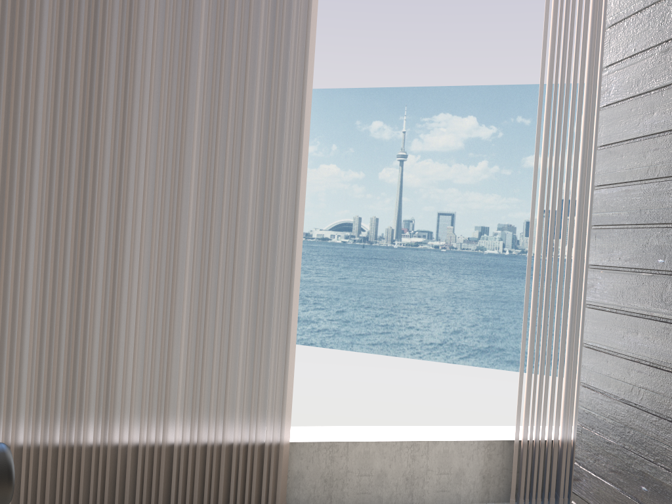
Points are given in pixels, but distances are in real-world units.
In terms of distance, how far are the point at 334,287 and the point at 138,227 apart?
101 ft

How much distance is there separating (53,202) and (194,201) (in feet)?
1.53

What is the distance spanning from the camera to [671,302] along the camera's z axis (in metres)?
1.53

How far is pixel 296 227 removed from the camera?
2.13 m

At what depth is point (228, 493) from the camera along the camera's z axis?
214cm

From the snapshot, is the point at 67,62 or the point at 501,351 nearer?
the point at 67,62

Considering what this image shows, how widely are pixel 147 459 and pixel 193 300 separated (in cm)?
58

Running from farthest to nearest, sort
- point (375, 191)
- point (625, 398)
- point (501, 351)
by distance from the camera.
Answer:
point (375, 191)
point (501, 351)
point (625, 398)

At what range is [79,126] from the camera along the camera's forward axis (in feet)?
6.44

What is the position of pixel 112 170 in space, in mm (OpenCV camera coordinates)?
(-764, -279, 1990)

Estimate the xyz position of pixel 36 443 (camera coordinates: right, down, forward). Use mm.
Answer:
(-1015, 648, 1972)

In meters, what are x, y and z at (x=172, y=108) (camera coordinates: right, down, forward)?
(-0.57, -0.50, 2.04)

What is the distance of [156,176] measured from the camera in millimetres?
2021

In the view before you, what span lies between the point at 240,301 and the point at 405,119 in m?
30.7

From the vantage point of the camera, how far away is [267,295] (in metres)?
2.11

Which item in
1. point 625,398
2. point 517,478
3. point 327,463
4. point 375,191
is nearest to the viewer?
point 625,398

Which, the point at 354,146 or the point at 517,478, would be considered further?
the point at 354,146

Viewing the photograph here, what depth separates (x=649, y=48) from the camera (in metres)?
1.66

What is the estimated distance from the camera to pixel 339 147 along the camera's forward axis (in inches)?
1291

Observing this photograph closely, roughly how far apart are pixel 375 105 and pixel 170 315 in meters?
31.4

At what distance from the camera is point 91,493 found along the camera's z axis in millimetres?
2005

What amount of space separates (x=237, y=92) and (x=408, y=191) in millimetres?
29932

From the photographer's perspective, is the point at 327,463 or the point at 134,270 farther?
the point at 327,463
